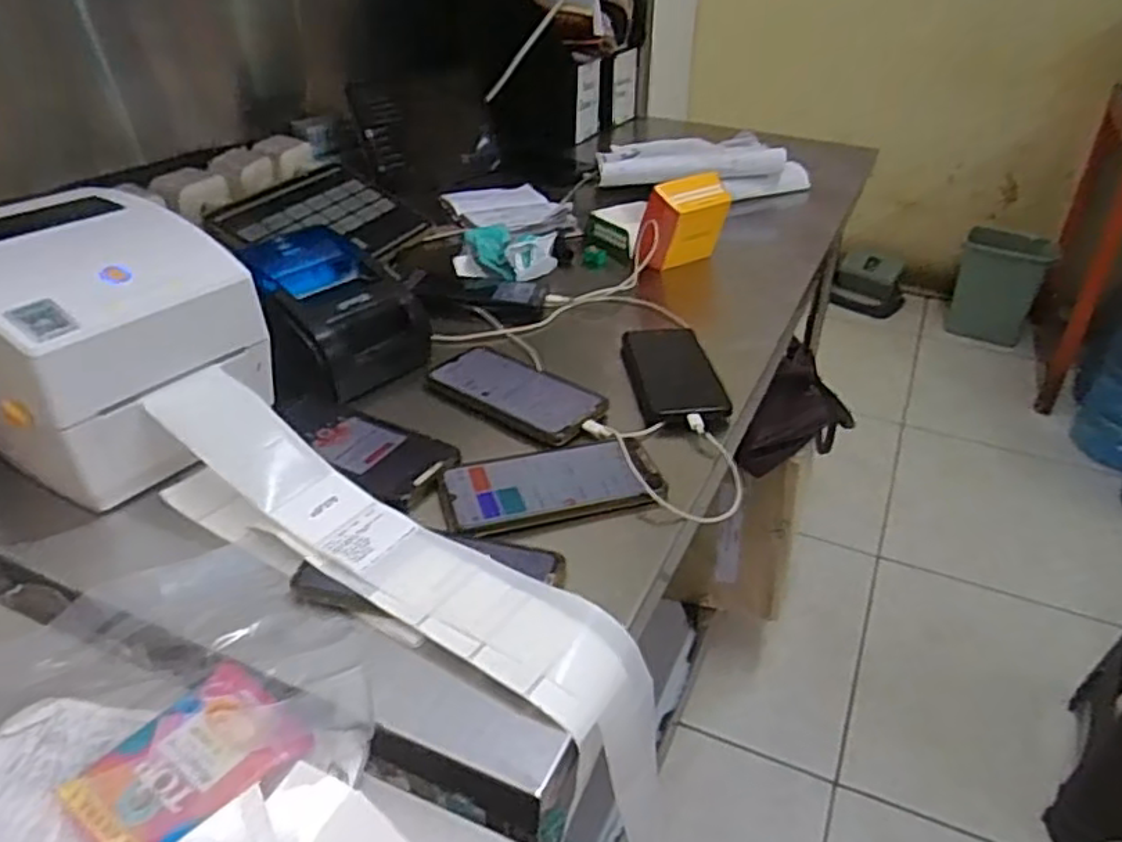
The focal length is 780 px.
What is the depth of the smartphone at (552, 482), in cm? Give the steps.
Edge pixels: (442, 513), (660, 474)
Physical span across the view ≈ 17.5 cm
Span in pixels = √((660 - 442)² + (513 - 474)²) = 221 px
Depth = focal length · physical span / span in pixels = 780 · 17.5 / 221 = 61.8 cm
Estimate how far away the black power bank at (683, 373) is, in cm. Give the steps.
Edge pixels: (623, 334), (724, 428)
Physical span across the view ≈ 13.7 cm
Span in pixels = √((724 - 623)² + (428 - 334)²) = 138 px
Depth = focal length · physical span / span in pixels = 780 · 13.7 / 138 = 77.4 cm
